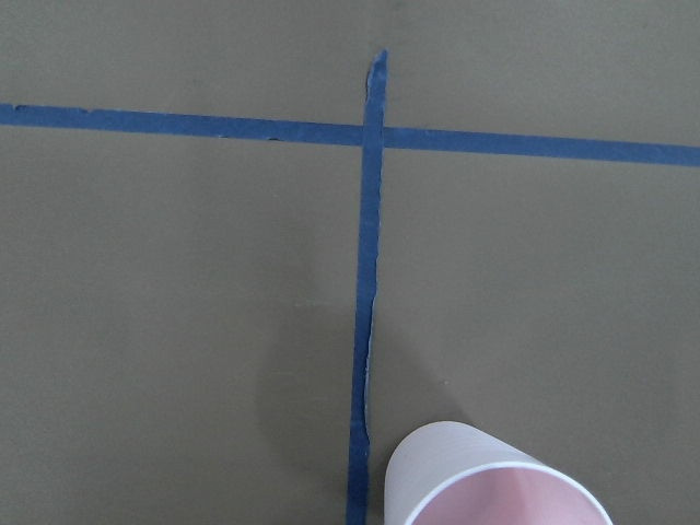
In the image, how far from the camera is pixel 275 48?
0.792 feet

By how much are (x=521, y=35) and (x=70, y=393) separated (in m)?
0.272

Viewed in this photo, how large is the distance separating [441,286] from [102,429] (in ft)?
0.560

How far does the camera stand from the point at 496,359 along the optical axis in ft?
0.797

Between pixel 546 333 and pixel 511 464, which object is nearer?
pixel 511 464

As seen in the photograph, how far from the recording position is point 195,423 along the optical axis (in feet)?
0.772

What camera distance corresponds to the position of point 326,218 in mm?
241

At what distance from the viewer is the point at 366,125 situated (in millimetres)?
243

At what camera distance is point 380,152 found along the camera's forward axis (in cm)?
24.3

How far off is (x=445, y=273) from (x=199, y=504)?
15.7cm

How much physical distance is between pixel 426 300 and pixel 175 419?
5.08 inches

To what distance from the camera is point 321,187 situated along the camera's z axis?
0.241 meters

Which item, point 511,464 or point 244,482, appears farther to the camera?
point 244,482

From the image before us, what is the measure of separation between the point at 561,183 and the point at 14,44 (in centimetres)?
26.7

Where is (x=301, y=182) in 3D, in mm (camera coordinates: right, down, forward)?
(-23, -39, 241)

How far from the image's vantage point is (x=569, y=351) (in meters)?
0.245

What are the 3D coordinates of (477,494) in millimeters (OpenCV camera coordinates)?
(59, 107, 238)

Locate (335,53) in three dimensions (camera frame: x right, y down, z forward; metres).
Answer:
(-0.007, -0.101, 0.243)

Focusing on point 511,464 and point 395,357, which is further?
point 395,357

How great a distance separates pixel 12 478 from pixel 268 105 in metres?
0.209

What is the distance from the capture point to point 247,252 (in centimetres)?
23.9
